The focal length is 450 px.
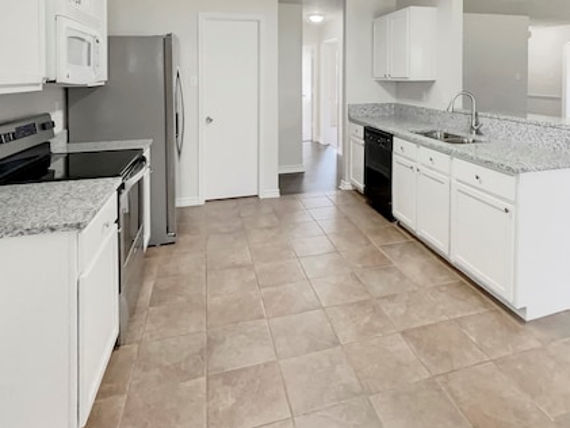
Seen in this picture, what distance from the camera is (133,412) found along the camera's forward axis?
6.74 ft

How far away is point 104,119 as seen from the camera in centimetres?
384

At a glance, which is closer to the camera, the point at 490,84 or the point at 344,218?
the point at 344,218

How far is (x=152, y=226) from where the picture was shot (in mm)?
3943

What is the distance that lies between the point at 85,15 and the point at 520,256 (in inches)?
121

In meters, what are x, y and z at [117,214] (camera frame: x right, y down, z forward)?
(-0.84, 0.00, 2.36)

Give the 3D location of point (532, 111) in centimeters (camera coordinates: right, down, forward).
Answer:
(554, -229, 965)

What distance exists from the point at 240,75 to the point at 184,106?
0.72 meters

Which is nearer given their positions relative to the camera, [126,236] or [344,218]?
[126,236]

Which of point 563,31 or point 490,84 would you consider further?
point 563,31

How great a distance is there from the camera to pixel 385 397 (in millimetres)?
2060

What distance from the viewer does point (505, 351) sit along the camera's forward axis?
7.70 ft

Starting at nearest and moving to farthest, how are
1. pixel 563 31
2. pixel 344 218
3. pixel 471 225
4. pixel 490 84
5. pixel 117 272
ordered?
pixel 117 272 < pixel 471 225 < pixel 344 218 < pixel 490 84 < pixel 563 31

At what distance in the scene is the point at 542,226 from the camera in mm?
2530

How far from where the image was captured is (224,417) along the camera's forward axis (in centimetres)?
200

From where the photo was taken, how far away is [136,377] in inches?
90.1

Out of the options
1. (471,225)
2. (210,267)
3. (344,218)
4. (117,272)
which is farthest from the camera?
(344,218)

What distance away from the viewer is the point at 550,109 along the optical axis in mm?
9311

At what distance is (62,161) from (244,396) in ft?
6.05

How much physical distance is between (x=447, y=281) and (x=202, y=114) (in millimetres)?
3197

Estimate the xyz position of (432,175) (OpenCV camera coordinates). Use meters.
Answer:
(1.16, -0.31, 3.48)

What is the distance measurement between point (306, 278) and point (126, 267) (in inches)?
48.9

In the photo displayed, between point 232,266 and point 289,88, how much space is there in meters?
3.94
